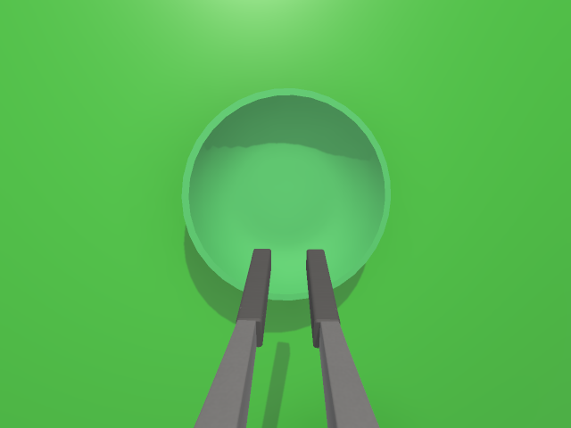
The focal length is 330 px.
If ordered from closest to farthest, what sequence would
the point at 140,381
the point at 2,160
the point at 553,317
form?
the point at 2,160 < the point at 140,381 < the point at 553,317

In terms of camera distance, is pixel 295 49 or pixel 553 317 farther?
pixel 553 317

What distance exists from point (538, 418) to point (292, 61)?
27.1 cm

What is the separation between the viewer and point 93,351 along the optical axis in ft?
0.55

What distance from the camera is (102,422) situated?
170 mm

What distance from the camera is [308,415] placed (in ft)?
0.62

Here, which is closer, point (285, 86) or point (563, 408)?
point (285, 86)

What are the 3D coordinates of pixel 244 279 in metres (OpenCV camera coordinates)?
(-0.019, 0.031, 0.156)

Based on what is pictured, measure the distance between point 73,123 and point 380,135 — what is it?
0.503ft

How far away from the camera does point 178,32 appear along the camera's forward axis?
15.8cm

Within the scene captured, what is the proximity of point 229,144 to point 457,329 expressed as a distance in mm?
172

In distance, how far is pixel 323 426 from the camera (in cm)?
19.1

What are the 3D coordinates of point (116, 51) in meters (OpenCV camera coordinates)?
(-0.079, -0.076, 0.155)

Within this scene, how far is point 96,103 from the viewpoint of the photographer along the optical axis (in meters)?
0.16

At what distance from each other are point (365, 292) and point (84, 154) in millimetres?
161

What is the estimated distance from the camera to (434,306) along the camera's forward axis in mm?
195

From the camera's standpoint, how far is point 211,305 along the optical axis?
174 mm
